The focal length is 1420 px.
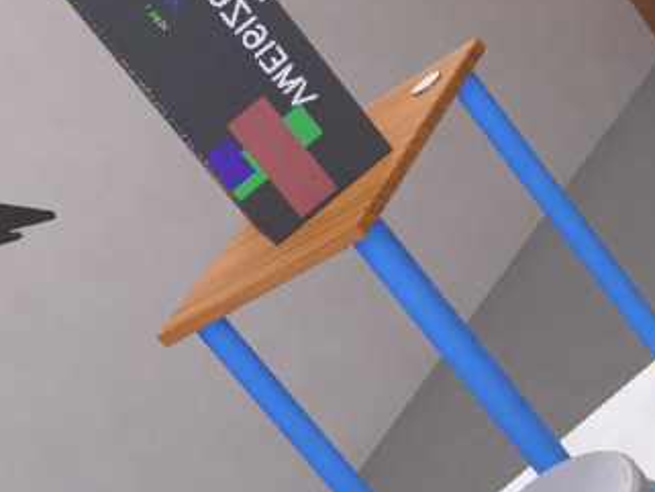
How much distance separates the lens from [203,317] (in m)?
0.649

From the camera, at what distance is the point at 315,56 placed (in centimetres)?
64.1

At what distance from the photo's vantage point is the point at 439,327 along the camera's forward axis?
620 millimetres

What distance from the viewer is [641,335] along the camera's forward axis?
77.2 cm

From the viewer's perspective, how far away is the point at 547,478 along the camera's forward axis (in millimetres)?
560
